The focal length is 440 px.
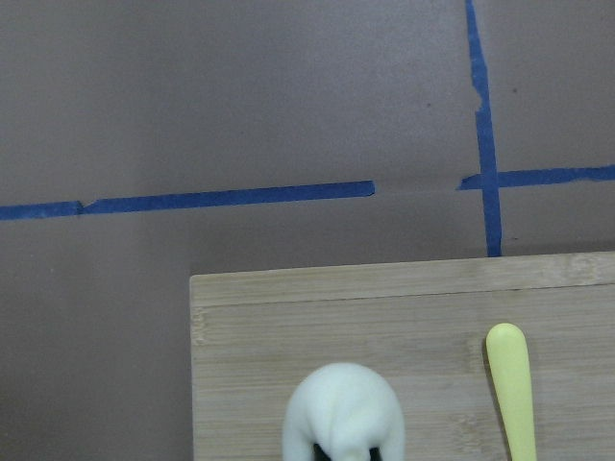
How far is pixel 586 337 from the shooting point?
0.248 metres

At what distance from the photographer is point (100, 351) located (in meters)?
0.288

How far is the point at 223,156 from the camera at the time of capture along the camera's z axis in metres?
0.294

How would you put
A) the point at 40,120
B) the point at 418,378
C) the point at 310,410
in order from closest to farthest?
the point at 310,410, the point at 418,378, the point at 40,120

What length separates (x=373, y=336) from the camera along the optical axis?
0.263 metres

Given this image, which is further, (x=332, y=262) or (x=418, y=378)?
(x=332, y=262)

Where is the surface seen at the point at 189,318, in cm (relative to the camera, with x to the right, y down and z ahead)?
(-7.6, 5.7, 28.5)

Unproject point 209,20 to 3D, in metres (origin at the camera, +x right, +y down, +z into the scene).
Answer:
(-0.068, -0.142, 0.303)

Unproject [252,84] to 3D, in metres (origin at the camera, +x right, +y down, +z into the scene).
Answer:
(-0.038, -0.097, 0.297)

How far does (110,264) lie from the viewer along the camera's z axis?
0.293 metres

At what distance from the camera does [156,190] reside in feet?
0.967

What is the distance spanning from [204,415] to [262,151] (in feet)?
0.552

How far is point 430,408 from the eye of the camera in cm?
25.7

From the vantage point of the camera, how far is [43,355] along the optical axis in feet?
0.953

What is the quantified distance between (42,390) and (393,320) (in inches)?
9.08

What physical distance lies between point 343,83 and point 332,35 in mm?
34

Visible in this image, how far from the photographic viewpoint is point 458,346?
0.849 feet

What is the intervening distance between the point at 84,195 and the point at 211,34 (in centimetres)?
13.9

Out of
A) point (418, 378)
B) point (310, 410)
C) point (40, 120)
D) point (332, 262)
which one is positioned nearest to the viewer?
point (310, 410)

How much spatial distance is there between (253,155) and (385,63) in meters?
0.106

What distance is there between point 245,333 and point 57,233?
0.146 metres

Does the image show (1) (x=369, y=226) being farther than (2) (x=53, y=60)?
No

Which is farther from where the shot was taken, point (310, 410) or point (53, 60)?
point (53, 60)
